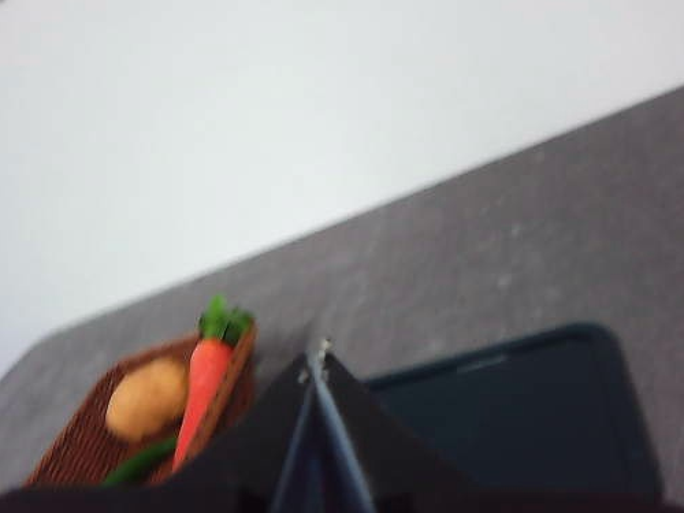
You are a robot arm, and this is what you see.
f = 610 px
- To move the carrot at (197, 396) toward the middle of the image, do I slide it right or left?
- Right
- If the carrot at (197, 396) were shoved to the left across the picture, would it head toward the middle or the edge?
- The edge
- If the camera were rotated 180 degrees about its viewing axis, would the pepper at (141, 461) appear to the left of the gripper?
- No
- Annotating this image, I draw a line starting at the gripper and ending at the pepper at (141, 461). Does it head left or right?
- Left
